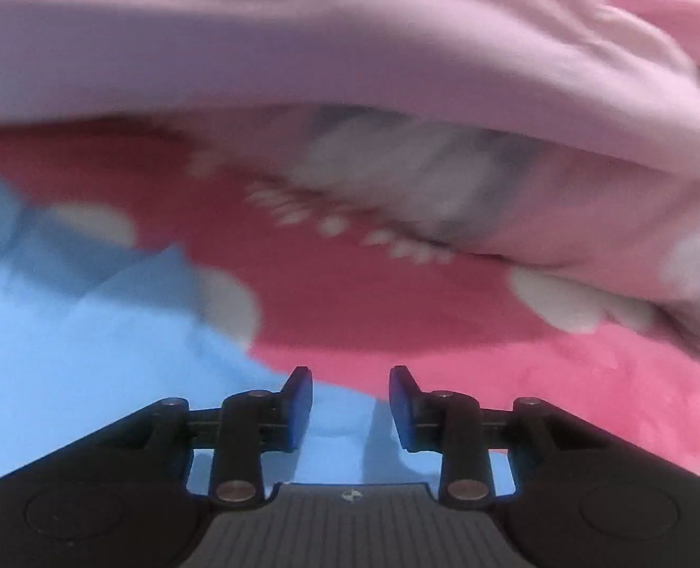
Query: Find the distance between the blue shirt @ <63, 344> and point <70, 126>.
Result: Estimated: 0.199 metres.
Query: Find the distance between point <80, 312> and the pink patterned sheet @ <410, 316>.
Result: Estimated: 0.158 metres.
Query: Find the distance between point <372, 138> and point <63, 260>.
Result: Estimated: 0.181 metres.
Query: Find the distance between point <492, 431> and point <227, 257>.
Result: Estimated: 0.152 metres.
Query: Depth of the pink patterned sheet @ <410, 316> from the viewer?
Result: Depth: 0.198 metres.
